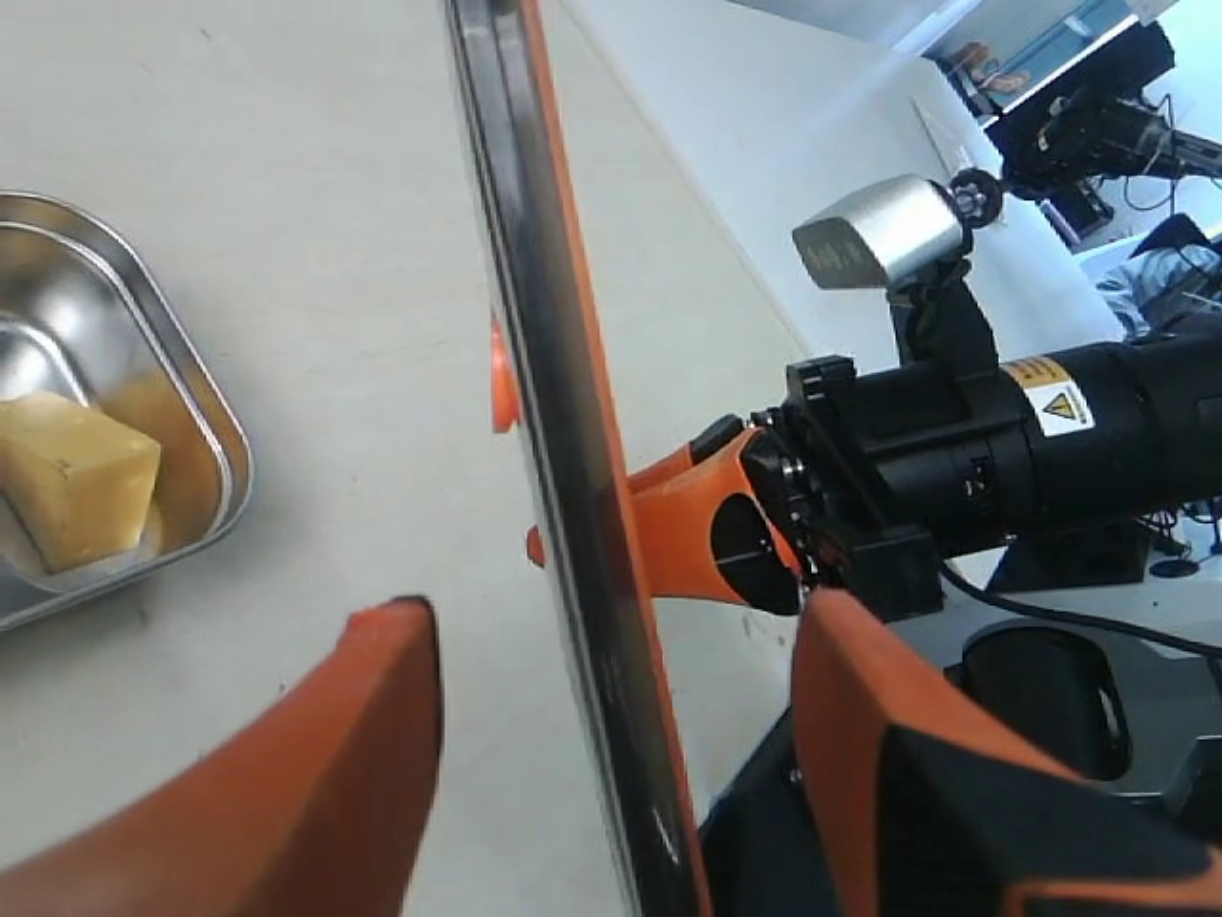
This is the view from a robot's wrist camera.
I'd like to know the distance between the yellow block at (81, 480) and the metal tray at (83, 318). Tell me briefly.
Approximately 0.09 m.
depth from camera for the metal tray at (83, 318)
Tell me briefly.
About 0.38 m.
